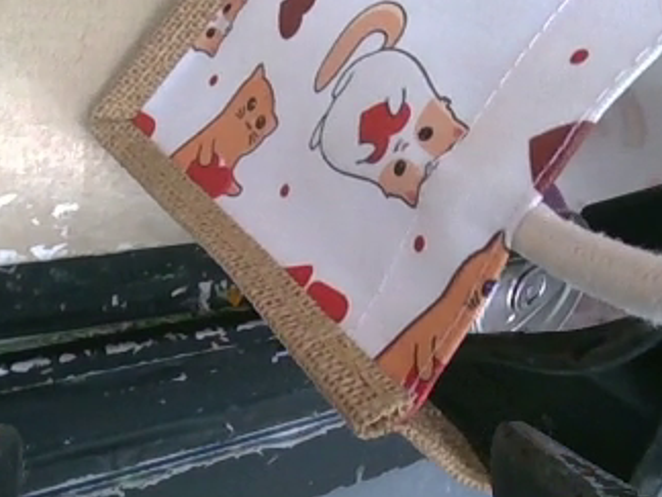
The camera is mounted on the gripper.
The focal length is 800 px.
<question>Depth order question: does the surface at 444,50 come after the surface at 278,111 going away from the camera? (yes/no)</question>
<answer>No.</answer>
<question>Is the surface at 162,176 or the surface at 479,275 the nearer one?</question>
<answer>The surface at 479,275.</answer>
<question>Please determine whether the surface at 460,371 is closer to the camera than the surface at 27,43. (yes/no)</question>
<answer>Yes.</answer>
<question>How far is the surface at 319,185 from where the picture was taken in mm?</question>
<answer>191 mm.</answer>
